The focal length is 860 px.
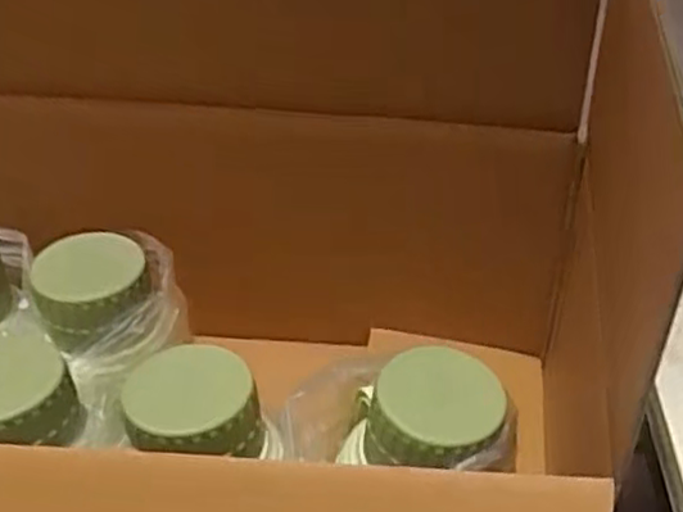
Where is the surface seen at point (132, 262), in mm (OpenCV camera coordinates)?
(-169, 7, 735)

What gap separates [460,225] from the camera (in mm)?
991

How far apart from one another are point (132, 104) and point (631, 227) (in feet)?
1.64

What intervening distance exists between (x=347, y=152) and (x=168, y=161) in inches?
7.98

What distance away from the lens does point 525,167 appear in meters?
0.89

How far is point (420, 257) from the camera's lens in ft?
3.38

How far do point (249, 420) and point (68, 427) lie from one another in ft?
0.46

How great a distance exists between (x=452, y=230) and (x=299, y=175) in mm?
200

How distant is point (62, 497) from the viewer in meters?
0.54

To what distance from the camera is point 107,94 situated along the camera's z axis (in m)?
0.88

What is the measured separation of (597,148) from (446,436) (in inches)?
13.89

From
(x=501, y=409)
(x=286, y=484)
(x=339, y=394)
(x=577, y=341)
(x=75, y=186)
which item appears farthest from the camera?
(x=75, y=186)

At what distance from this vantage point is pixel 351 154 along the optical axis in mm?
872

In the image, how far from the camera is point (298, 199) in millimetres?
944

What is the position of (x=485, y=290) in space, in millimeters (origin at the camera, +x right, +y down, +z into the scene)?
(189, 45, 1100)

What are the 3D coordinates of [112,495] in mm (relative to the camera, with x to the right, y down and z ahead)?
(-137, 146, 531)

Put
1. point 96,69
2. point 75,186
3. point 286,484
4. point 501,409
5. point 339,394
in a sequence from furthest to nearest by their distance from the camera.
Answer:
point 75,186 > point 96,69 > point 339,394 > point 501,409 > point 286,484

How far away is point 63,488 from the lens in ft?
1.76

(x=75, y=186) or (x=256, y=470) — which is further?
(x=75, y=186)

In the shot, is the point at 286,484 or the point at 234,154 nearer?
the point at 286,484

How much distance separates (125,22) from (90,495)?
0.37 metres

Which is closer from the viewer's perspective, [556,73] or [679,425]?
[679,425]

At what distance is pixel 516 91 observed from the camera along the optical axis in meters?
1.05
